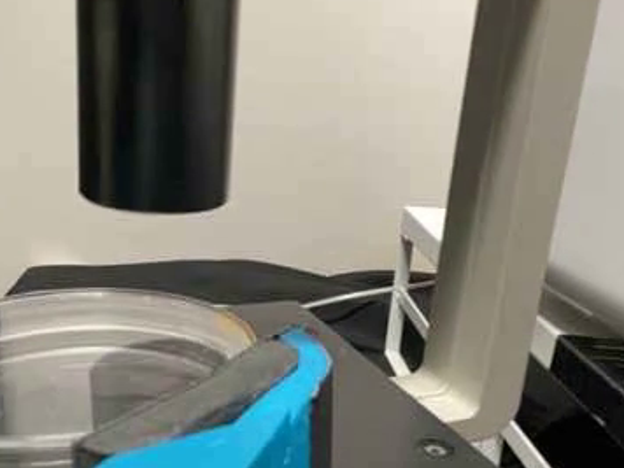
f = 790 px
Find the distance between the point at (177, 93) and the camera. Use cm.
Depth: 22.0 centimeters.
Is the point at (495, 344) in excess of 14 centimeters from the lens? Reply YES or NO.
YES.
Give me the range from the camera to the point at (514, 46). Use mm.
Roughly 295 millimeters from the viewpoint.
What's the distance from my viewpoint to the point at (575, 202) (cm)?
Roughly 45.1 centimeters from the viewpoint.
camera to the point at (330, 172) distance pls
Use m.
About 1.132 meters from the camera.
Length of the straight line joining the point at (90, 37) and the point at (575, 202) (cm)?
roughly 31.4 centimeters
